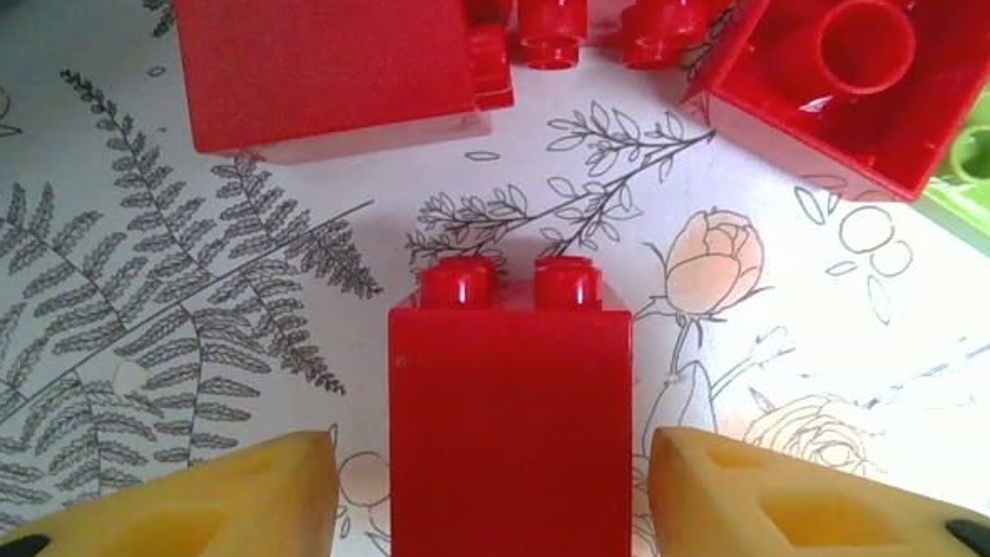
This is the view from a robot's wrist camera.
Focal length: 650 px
How far forward of the tool tip is the green brick at (969, 161), along the tool axis? 23 mm from the fingertips.
how far is the hand from the red brick at (512, 445) at the finger tips My estimate: 11 mm.
Left or right: which way must the jaws travel to line up with the green brick at (969, 161)? I'd say right.
How far do you have to raise or lower the gripper, in its own frame, to point straight at the green brick at (969, 161)? Approximately 37 mm up.
